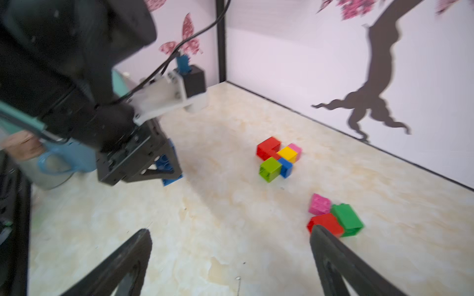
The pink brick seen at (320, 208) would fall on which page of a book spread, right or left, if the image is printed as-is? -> right
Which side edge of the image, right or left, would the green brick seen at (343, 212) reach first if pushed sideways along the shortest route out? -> right
